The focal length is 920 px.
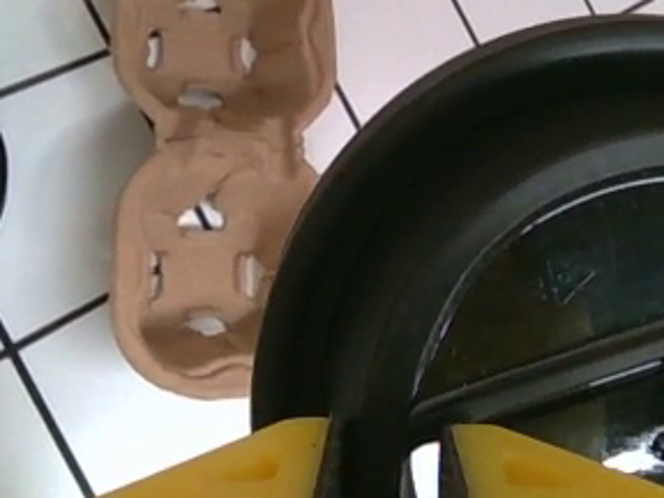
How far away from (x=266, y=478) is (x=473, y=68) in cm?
4.7

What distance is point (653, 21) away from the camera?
97 millimetres

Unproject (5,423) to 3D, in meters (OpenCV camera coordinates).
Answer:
(-0.131, 0.069, 0.386)

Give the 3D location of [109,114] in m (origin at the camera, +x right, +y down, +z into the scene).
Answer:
(-0.102, -0.062, 0.421)

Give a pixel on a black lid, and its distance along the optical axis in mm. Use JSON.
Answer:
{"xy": [642, 247], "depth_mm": 99}

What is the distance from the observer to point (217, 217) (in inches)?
17.24

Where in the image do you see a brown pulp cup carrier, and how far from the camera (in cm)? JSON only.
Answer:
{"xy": [217, 180], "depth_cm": 41.4}

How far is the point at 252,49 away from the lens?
1.479ft

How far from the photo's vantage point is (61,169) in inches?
16.07

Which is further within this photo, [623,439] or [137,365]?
[137,365]

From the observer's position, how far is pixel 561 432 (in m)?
0.105

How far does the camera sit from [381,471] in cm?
9.7

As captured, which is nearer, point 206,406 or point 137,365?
point 137,365

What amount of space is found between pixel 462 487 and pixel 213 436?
1.165ft

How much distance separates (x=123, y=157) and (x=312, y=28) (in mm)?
106

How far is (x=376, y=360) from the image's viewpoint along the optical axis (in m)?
0.094

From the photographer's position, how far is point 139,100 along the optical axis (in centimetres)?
38.7

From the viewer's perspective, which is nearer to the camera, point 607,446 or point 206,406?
point 607,446

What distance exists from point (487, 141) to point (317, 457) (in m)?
0.038
